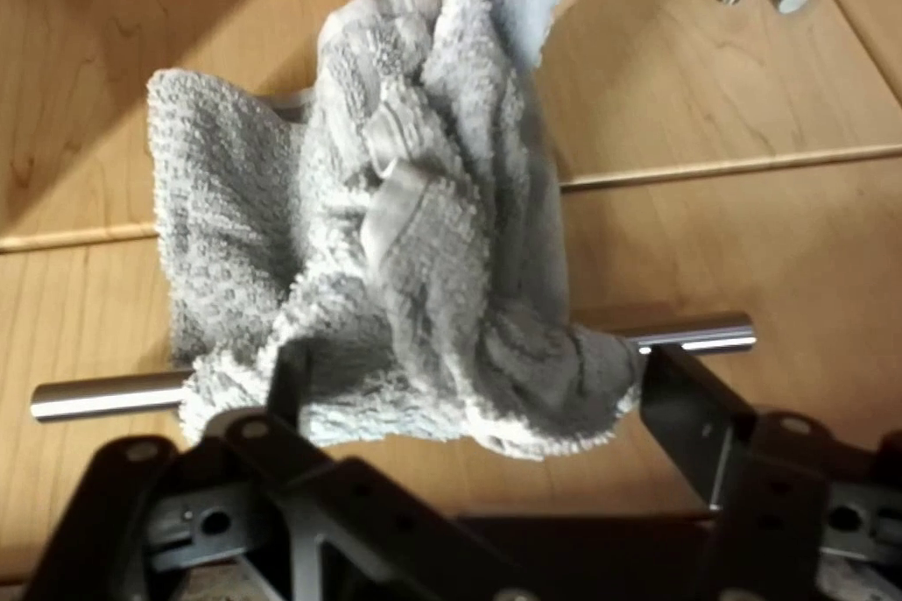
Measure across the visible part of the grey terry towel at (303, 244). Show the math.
Actual size ≈ 12.9 cm
Endpoints: (163, 261), (559, 214)
Size in pixels = √((559 − 163)² + (261 − 214)²) = 399 px
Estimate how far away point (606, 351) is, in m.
0.16
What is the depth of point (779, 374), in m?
0.20
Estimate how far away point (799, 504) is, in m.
0.09
